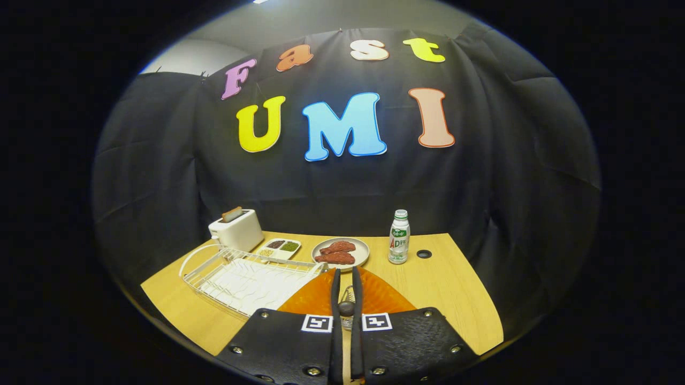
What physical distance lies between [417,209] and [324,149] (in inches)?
18.53

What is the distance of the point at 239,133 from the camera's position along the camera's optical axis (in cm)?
72.2

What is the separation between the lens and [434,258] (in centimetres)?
50.7

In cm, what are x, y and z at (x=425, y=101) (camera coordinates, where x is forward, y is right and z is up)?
(54.5, 31.3, 45.3)

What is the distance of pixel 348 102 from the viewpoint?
60.5 centimetres

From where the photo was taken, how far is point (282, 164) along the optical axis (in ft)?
2.388

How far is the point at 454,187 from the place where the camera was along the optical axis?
62.8cm

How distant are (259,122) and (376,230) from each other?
796 mm

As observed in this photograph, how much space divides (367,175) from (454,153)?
37.4cm

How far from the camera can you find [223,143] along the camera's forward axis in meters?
0.740

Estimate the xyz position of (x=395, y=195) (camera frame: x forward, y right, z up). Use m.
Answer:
(0.671, 0.189, 0.019)

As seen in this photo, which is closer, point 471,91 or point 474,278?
point 474,278

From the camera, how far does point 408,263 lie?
0.504 metres

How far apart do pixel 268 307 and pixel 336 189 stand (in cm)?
54.7

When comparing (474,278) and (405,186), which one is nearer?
(474,278)

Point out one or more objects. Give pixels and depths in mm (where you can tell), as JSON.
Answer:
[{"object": "table", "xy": [455, 300], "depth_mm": 297}, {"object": "small divided tray", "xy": [279, 248], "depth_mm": 621}, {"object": "orange plate", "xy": [374, 297]}]

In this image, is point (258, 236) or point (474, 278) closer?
point (474, 278)

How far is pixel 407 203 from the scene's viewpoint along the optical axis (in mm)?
672
